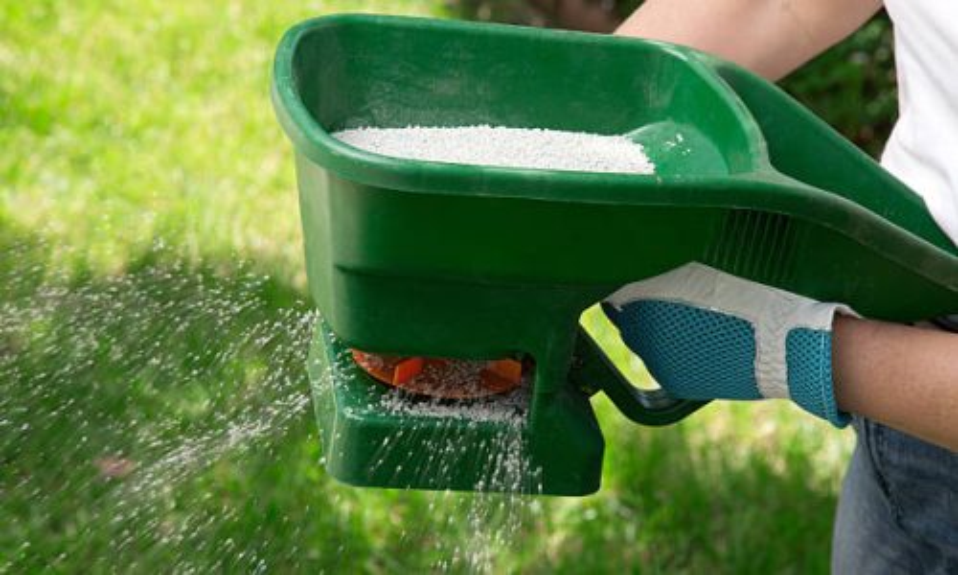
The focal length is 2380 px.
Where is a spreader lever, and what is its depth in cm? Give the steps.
Position in the image: (623, 390)
Edge pixels: (575, 357), (681, 418)
Size in the image = √((681 - 575)² + (418 - 357)²) = 122 px
Physical size ≈ 7.6 cm
Distance = focal length × physical size / size in the image = 2380 × 7.6 / 122 = 148.3 cm
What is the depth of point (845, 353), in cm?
139.4
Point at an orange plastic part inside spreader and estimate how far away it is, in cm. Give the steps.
Position in the image: (443, 374)
Edge pixels: (353, 359), (522, 380)
Size in the image = √((522 - 353)² + (380 - 359)²) = 170 px
Physical size ≈ 10.1 cm
Distance = focal length × physical size / size in the image = 2380 × 10.1 / 170 = 141.4 cm
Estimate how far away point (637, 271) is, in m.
1.306
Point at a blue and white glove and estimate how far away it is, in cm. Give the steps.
Position in the image: (730, 338)
Edge pixels: (604, 303), (830, 367)
Size in the image = √((830 - 604)² + (367 - 303)²) = 235 px
Physical size ≈ 13.6 cm
Distance = focal length × physical size / size in the image = 2380 × 13.6 / 235 = 137.7 cm
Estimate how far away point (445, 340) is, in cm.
132.1
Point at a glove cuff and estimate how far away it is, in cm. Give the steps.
Position in the image: (813, 374)
Edge pixels: (799, 328), (832, 424)
Size in the image = √((832 - 799)² + (424 - 328)²) = 102 px
Physical size ≈ 5.9 cm
Distance = focal length × physical size / size in the image = 2380 × 5.9 / 102 = 137.7 cm
